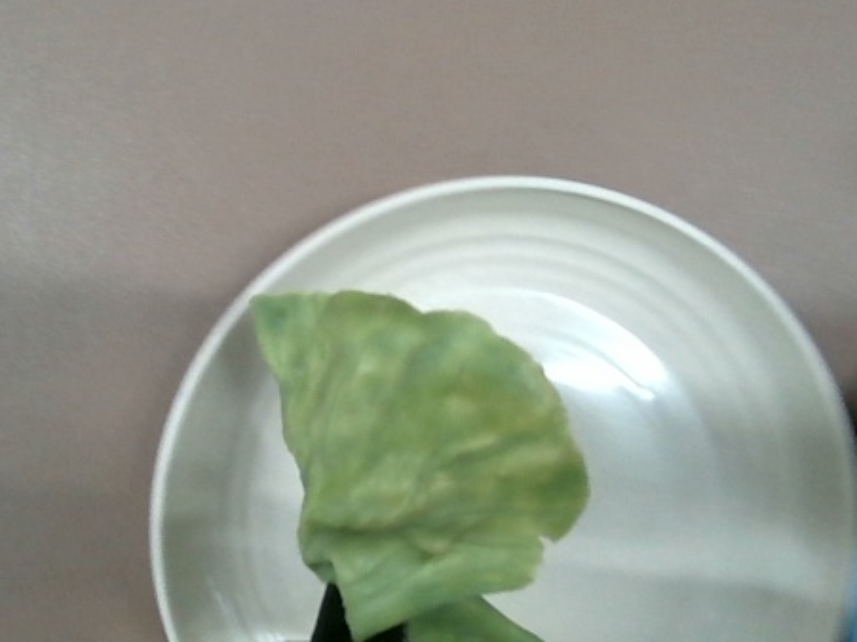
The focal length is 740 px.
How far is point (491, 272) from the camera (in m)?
0.210
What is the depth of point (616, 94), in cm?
22.0
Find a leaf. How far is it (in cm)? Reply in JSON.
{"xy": [418, 454], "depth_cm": 13.6}
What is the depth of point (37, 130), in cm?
21.5
